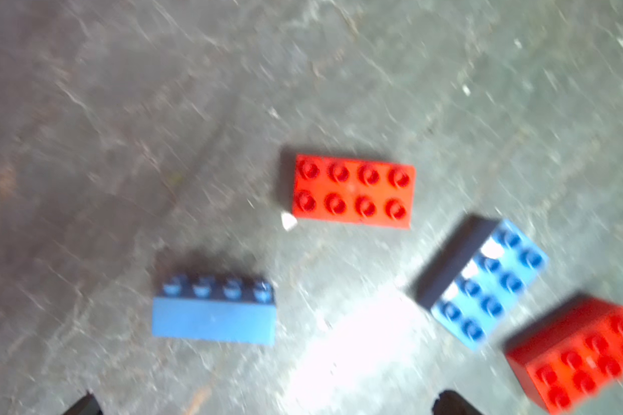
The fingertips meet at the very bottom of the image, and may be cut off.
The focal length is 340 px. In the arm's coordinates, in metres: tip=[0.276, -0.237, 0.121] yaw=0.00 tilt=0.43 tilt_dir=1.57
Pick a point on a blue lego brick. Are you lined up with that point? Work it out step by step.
Blue lego brick: pixel (498, 262)
Where the gripper would land: (269, 315)
Offset right in the image ~ 0.125 m
Offset up in the image ~ 0.024 m
Image right, in the arm's axes = (cos(yaw), sin(yaw)) = (cos(0.00), sin(0.00)) = (1.000, 0.000)
Image up, in the arm's axes = (-sin(yaw), cos(yaw)) = (0.000, 1.000)
Move = offset right * image right + offset up * image up = 0.125 * (1.000, 0.000) + 0.024 * (0.000, 1.000) = (0.125, 0.024) m
Goal = tip + move = (0.276, -0.237) + (0.125, 0.024) = (0.401, -0.213) m
Length of the move = sqrt(0.125**2 + 0.024**2) = 0.127 m
Lined up (within 0.02 m)? 0.127 >= 0.02, so no
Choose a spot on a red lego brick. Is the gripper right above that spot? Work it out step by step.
Red lego brick: pixel (347, 190)
Where the gripper would land: (269, 315)
Offset right in the image ~ 0.043 m
Offset up in the image ~ 0.060 m
Image right, in the arm's axes = (cos(yaw), sin(yaw)) = (cos(0.00), sin(0.00)) = (1.000, 0.000)
Image up, in the arm's axes = (-sin(yaw), cos(yaw)) = (0.000, 1.000)
Move = offset right * image right + offset up * image up = 0.043 * (1.000, 0.000) + 0.060 * (0.000, 1.000) = (0.043, 0.060) m
Goal = tip + move = (0.276, -0.237) + (0.043, 0.060) = (0.319, -0.177) m
Length of the move = sqrt(0.043**2 + 0.060**2) = 0.074 m
Lined up (within 0.02 m)? 0.074 >= 0.02, so no
